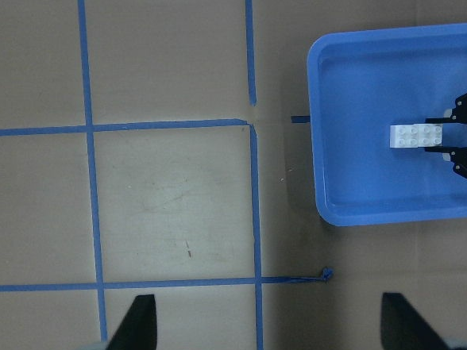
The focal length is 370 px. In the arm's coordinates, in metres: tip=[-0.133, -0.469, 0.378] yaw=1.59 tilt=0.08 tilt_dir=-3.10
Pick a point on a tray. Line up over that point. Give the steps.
Tray: pixel (375, 80)
Spot straight below the gripper: (253, 196)
Gap right in the picture ≈ 0.179 m
Gap up in the picture ≈ 0.166 m
Picture right, in the arm's axes = (cos(yaw), sin(yaw)) = (cos(1.59), sin(1.59)) = (-0.019, 1.000)
Picture up, in the arm's axes = (-sin(yaw), cos(yaw)) = (-1.000, -0.019)
Move = gap right × picture right + gap up × picture up = 0.179 × (-0.019, 1.000) + 0.166 × (-1.000, -0.019) = (-0.169, 0.176) m
New position = tip + move = (-0.133, -0.469) + (-0.169, 0.176) = (-0.302, -0.293) m
Length of the move = √((-0.169)² + 0.176²) = 0.244 m
Lined up before moving (within 0.02 m)? 0.244 ≥ 0.02, so no
